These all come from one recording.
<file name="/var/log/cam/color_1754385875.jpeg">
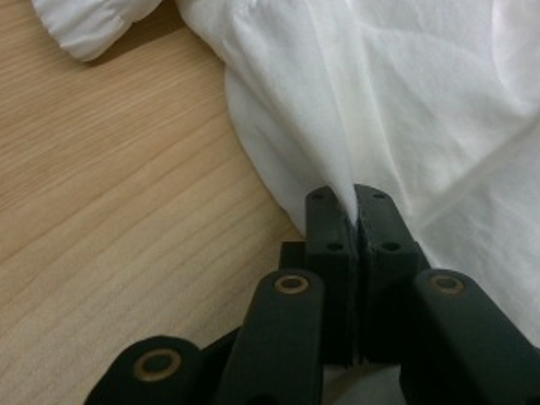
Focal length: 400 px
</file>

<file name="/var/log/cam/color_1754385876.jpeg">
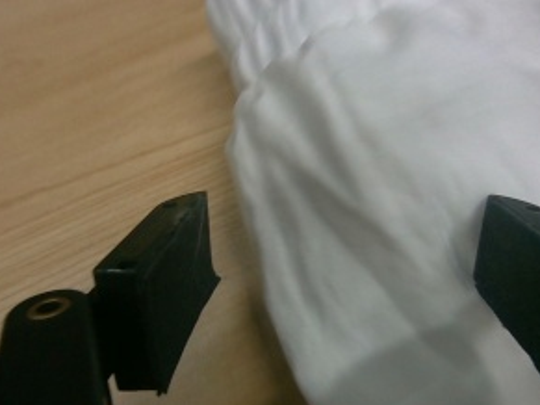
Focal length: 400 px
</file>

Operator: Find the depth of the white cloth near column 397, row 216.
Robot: Looking through the camera, the white cloth near column 397, row 216 is about 3.7 in away.
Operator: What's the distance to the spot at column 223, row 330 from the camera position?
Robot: Looking through the camera, the spot at column 223, row 330 is about 4.7 in away.
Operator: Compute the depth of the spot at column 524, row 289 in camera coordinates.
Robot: The camera is separated from the spot at column 524, row 289 by 2.9 in.
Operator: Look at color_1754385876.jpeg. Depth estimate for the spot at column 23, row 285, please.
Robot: The scene depth at the spot at column 23, row 285 is 5.1 in.
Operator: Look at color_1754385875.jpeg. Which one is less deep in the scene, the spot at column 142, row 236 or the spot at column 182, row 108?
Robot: Looking at the spot at column 142, row 236 and the spot at column 182, row 108, what sits nearer the lens is the spot at column 142, row 236.
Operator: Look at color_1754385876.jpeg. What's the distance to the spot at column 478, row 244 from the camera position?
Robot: Relative to the camera, the spot at column 478, row 244 sits at a depth of 3.6 in.
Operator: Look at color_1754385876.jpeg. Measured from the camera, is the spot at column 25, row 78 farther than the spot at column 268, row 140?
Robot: yes
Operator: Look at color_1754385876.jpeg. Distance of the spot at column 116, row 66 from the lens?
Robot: Looking through the camera, the spot at column 116, row 66 is about 6.8 in away.
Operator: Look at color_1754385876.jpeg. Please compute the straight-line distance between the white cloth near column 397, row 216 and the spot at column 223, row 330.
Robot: The Euclidean distance from the white cloth near column 397, row 216 to the spot at column 223, row 330 measures 2.4 in.
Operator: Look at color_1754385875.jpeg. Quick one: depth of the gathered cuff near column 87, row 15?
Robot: From where the picture was taken, the gathered cuff near column 87, row 15 is about 5.4 in away.
